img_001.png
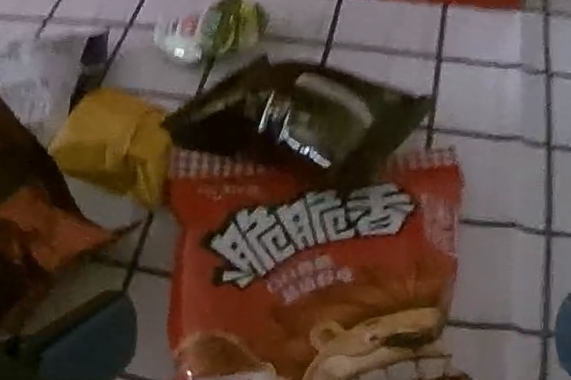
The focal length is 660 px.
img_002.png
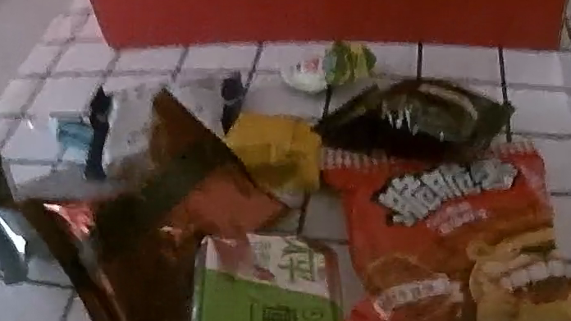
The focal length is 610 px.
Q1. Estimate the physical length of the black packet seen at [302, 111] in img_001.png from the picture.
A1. roughly 2.8in

